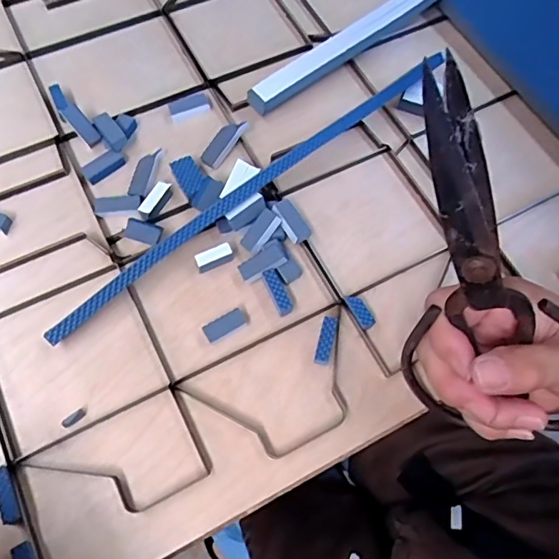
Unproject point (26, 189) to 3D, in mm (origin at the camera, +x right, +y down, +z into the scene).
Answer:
(-174, -62, 354)

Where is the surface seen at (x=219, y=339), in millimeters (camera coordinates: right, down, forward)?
(-37, 36, 312)

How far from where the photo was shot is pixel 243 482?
285 mm

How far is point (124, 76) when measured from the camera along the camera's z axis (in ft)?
1.323

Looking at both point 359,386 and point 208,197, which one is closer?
point 359,386

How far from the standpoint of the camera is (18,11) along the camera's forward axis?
42.5 cm

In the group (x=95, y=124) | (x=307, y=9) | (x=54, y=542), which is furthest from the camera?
(x=307, y=9)

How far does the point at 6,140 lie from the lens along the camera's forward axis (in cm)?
37.1

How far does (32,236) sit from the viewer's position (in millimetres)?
341

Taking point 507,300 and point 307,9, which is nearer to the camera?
point 507,300

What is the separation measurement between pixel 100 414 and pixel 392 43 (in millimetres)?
359

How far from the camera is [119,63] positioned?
0.407 meters

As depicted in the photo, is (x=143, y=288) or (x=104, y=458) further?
(x=143, y=288)

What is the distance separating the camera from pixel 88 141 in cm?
36.5

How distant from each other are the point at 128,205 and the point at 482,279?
0.228 meters

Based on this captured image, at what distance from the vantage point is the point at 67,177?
356mm

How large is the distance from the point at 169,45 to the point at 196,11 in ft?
0.149

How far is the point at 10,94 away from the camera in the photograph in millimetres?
387

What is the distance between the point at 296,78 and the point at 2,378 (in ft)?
0.925

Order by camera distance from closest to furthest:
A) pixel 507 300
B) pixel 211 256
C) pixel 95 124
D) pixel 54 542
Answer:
pixel 507 300 → pixel 54 542 → pixel 211 256 → pixel 95 124

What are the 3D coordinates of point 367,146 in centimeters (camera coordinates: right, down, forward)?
(6.5, -9.9, 38.2)

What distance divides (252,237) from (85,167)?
5.16 inches

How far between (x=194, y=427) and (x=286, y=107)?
0.779 ft
